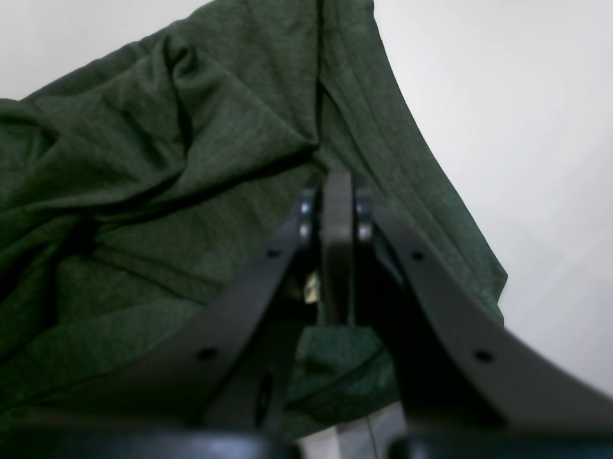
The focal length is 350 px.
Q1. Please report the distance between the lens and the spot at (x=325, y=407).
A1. 157 mm

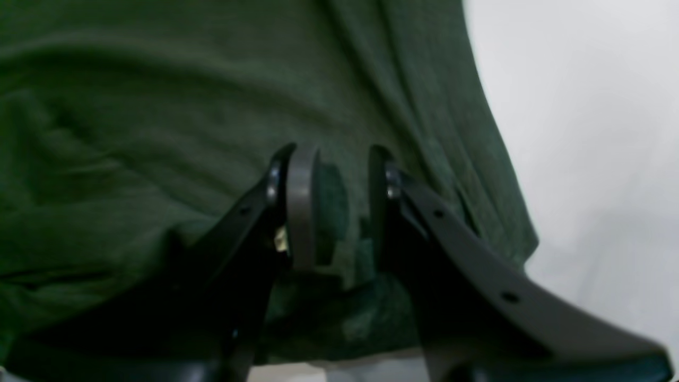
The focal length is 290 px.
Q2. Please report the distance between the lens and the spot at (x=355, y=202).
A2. 127 mm

